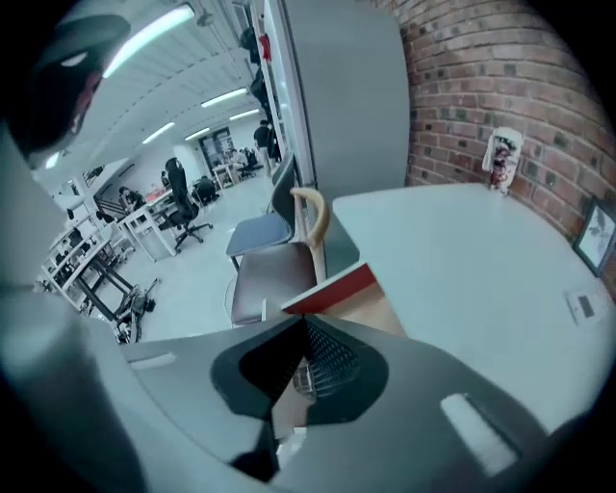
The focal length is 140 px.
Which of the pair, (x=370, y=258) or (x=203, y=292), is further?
(x=203, y=292)

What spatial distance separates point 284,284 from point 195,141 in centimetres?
598.6

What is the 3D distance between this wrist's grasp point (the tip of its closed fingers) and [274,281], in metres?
0.48

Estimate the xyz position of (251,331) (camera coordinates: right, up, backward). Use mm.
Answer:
(-33, -53, -75)

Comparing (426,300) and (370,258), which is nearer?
(426,300)

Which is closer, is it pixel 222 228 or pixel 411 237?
pixel 411 237

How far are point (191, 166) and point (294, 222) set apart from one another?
5229 mm

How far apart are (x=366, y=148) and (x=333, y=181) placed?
0.20 meters

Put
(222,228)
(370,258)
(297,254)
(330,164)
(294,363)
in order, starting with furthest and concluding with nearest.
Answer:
(222,228), (297,254), (330,164), (370,258), (294,363)

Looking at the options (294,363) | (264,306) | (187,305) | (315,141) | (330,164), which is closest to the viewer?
(294,363)

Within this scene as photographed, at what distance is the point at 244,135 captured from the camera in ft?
13.22

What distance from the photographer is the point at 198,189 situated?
2870 millimetres

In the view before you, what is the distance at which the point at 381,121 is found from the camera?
0.46m

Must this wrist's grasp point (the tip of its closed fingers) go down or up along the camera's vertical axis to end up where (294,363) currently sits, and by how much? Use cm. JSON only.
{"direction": "down", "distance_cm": 3.7}

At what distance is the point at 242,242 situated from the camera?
785mm

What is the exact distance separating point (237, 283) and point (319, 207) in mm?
457

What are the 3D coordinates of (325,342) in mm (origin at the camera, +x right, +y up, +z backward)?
(11, -61, -77)

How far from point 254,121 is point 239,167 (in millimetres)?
1638

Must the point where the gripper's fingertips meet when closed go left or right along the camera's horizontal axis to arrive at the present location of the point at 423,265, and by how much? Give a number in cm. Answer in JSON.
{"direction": "right", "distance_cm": 12.8}

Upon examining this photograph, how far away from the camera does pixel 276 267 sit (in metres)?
0.61

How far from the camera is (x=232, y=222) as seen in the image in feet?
6.71

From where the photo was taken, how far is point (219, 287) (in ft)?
3.59

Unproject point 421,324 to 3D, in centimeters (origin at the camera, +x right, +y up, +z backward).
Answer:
(8.9, -6.5, -8.7)

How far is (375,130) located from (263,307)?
758 millimetres

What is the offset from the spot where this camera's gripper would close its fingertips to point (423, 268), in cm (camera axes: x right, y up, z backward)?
(12.7, 2.7, -1.8)

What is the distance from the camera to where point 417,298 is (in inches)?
4.07

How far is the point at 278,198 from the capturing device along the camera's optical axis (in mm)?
582
